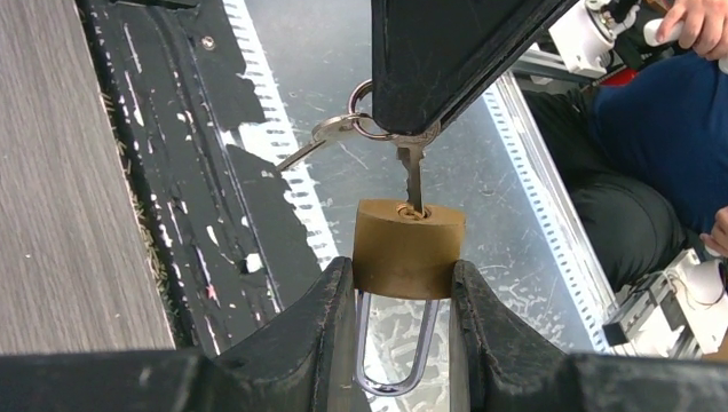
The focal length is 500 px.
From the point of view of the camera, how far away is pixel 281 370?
0.071m

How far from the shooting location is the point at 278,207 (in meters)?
0.378

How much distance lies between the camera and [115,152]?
0.320 meters

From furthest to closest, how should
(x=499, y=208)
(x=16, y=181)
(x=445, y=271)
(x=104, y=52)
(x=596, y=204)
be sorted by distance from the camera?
1. (x=596, y=204)
2. (x=499, y=208)
3. (x=104, y=52)
4. (x=16, y=181)
5. (x=445, y=271)

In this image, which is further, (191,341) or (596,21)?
(596,21)

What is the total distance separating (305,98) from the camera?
444mm

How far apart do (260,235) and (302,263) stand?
3.8 centimetres

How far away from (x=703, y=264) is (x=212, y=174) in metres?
0.824

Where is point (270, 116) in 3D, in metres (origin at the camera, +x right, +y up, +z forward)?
(-0.075, 0.073, 0.410)

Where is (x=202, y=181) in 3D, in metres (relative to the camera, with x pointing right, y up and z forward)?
(-0.110, 0.017, 0.349)

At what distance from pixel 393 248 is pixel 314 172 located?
29.0cm

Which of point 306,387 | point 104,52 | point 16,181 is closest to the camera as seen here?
point 306,387

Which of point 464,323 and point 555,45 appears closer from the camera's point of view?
point 464,323

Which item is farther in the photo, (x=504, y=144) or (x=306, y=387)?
(x=504, y=144)

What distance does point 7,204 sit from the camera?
0.273 metres

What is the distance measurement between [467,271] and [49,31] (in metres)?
0.323

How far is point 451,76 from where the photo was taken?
0.342 feet

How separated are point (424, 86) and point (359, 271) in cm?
5.6

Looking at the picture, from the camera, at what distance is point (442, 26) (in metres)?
0.102

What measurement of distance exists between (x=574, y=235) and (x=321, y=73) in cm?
42.9

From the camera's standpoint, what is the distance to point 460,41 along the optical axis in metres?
0.101

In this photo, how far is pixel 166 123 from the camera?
1.150 feet

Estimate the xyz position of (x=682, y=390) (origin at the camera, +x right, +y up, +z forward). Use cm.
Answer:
(2.1, -1.2, 3.1)
